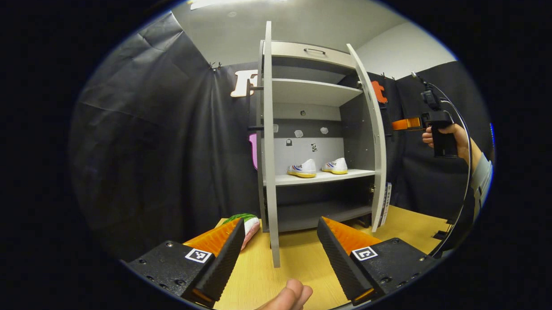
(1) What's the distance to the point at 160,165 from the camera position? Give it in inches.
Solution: 18.0 in.
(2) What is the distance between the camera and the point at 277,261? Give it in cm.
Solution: 23.2 cm.
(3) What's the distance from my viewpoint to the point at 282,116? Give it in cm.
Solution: 73.1 cm.
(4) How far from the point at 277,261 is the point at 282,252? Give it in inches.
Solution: 10.0 in.
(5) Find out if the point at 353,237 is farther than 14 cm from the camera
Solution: No.
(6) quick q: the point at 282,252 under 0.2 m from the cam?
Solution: No.
